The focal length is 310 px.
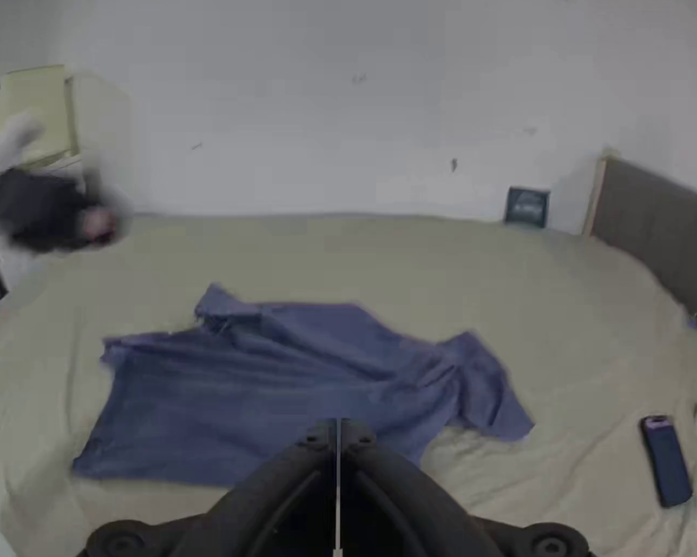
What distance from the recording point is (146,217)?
1.128 metres

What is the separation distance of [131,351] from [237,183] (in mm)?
857

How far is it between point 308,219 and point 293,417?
0.776 meters

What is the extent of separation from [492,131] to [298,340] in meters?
0.970

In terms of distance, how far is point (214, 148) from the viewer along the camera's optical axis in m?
1.053

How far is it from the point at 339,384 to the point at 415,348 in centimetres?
12.5

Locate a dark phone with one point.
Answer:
(665, 458)

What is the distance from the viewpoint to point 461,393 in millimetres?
354

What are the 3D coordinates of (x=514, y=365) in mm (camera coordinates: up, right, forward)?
(-132, 254, 415)

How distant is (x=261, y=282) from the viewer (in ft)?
2.069

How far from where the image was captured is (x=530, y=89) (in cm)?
82.7

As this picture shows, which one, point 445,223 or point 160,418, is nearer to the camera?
point 160,418

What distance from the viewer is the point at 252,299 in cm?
57.3

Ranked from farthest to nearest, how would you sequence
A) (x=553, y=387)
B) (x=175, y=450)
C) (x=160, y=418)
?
(x=553, y=387) → (x=160, y=418) → (x=175, y=450)

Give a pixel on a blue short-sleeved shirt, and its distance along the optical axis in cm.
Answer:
(270, 379), 38.2 cm

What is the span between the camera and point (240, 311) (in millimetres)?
483

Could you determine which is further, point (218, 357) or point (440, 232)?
point (440, 232)

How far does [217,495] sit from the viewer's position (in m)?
0.248

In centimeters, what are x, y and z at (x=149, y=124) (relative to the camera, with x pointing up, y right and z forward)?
(65.7, -82.9, 101.0)
